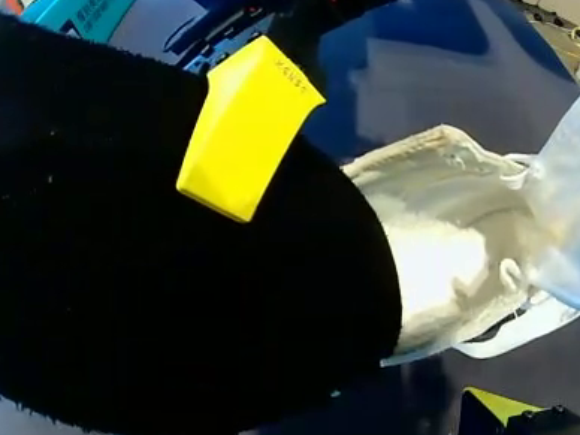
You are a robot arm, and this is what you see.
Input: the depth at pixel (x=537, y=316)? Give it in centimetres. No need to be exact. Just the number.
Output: 13
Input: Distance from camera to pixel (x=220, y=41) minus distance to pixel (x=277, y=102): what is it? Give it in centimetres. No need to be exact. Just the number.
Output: 4
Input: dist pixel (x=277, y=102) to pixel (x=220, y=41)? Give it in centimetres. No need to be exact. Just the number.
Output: 7
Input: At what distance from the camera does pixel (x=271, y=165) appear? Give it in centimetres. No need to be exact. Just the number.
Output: 8
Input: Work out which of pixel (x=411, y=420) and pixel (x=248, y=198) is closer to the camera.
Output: pixel (x=248, y=198)
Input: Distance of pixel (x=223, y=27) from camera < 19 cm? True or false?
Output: true
